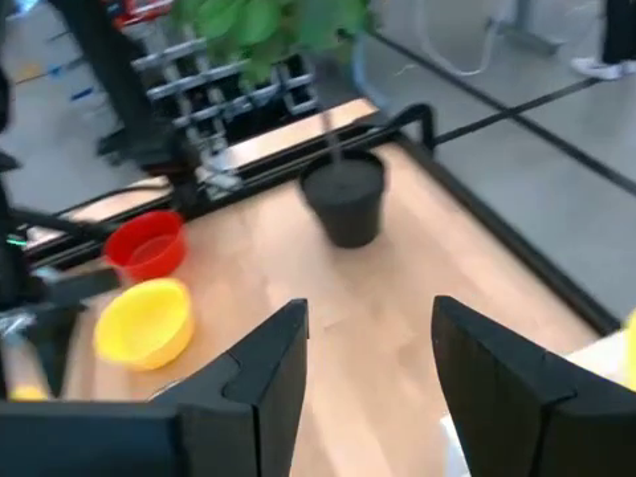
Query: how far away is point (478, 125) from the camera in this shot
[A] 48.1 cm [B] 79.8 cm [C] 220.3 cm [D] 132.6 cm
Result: C
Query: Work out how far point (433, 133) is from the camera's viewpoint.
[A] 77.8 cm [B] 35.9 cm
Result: A
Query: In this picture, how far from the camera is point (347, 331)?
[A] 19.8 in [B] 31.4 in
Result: A
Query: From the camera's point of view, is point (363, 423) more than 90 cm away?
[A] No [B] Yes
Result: A
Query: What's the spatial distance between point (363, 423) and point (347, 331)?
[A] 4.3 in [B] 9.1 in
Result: A
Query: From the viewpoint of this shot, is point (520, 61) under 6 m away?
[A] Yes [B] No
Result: A
